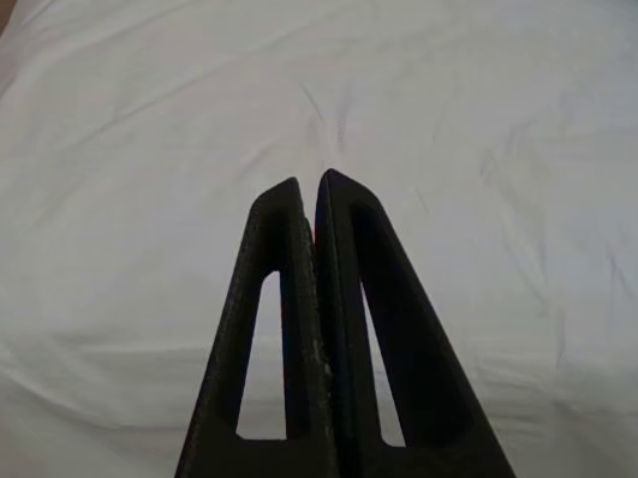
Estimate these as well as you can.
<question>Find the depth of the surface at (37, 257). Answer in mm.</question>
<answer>459 millimeters</answer>
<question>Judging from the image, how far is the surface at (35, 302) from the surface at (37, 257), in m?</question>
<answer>0.033 meters</answer>
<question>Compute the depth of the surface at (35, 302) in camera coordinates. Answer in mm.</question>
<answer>439 millimeters</answer>
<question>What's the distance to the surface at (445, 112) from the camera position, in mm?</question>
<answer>572 millimeters</answer>
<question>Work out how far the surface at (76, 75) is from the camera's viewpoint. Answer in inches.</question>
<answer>23.3 inches</answer>
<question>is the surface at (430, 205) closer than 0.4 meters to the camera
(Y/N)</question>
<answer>N</answer>
